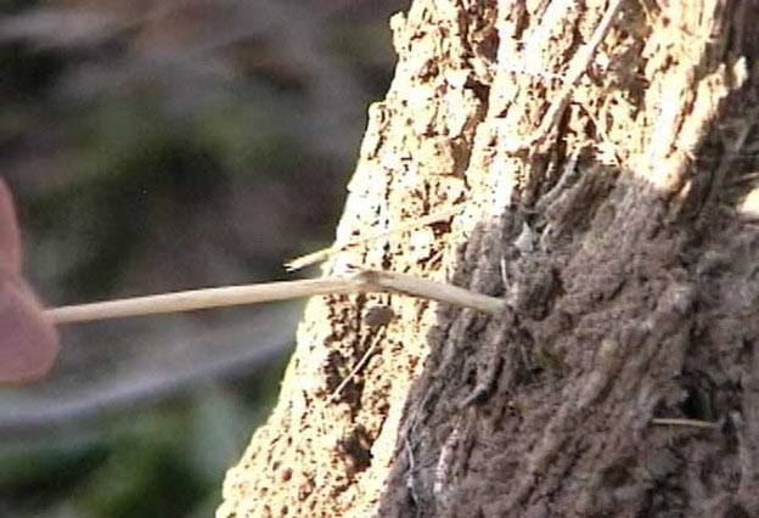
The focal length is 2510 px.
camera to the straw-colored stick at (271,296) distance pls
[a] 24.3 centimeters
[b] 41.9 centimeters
[b] 41.9 centimeters
